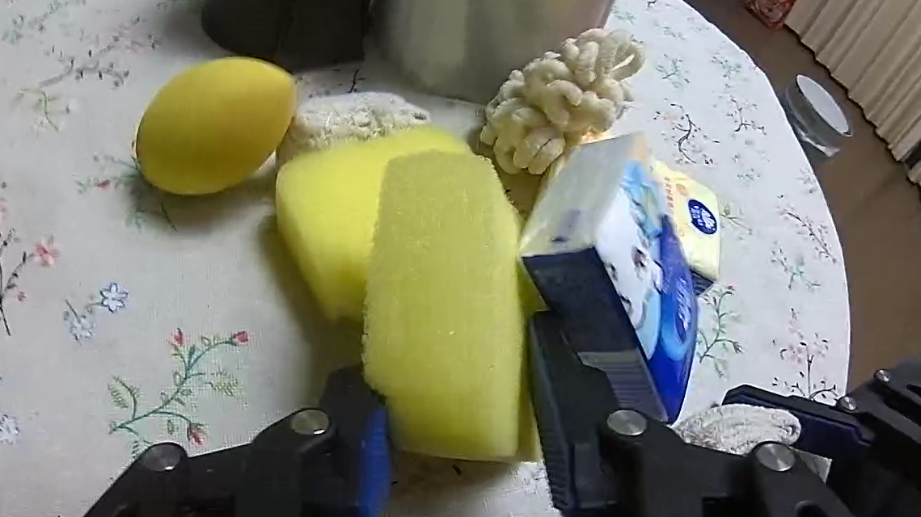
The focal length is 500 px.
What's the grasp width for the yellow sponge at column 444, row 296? about 31 mm
